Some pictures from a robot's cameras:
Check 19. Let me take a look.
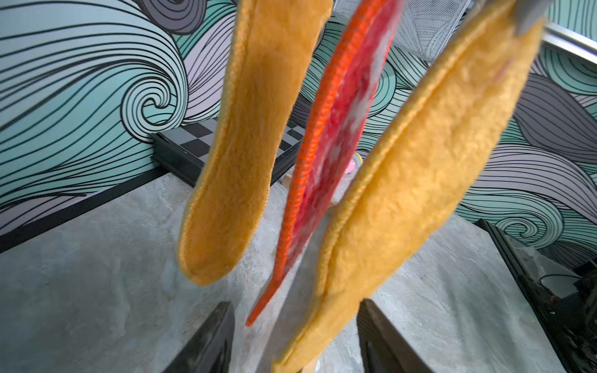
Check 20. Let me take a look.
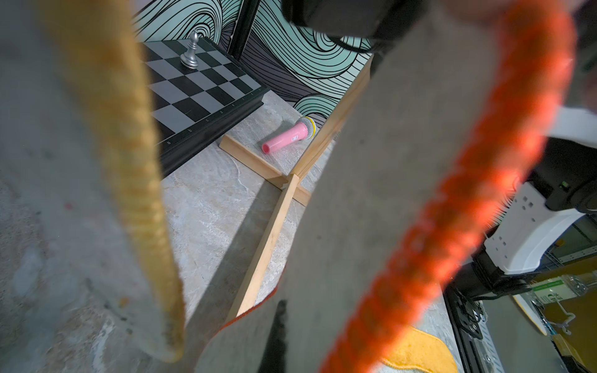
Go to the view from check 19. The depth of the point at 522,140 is 22 inches.
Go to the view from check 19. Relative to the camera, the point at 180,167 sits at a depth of 13 inches.
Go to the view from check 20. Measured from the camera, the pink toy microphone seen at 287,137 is 18 inches away.
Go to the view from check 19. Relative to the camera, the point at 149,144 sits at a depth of 13 inches.
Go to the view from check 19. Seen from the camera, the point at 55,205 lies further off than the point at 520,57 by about 8 inches.
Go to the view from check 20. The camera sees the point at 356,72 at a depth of 23 inches.
